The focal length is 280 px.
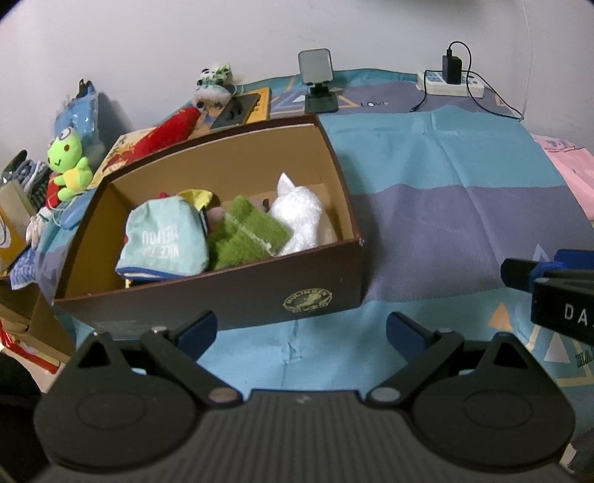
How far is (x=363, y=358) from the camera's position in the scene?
0.241m

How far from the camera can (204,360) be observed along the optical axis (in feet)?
0.854

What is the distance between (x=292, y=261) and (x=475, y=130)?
47.4 cm

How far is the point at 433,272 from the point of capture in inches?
11.15

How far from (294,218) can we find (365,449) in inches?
9.08

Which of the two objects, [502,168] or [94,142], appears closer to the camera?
[502,168]

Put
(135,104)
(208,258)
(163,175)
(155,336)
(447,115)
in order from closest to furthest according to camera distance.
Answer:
1. (155,336)
2. (208,258)
3. (163,175)
4. (447,115)
5. (135,104)

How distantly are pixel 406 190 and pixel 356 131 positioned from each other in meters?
0.174

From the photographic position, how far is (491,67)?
510 mm

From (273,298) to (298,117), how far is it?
0.727 feet

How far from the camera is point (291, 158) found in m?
0.359

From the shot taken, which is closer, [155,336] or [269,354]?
[155,336]

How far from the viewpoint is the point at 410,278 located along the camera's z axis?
283 millimetres

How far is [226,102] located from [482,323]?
68.3 cm

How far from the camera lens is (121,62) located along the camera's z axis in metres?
0.505

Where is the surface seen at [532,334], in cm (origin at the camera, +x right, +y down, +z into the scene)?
(24.8, 9.6, 21.5)

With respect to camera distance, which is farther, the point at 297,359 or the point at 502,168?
the point at 502,168

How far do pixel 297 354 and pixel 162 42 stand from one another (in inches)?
30.00

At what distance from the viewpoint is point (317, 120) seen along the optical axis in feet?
0.985

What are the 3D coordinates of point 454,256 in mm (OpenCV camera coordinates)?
(173, 11, 290)

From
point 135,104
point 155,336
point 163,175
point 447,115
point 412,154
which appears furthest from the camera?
point 135,104

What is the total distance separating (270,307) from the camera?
9.52 inches

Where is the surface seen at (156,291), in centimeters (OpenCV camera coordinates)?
(-12.1, 3.6, 19.8)
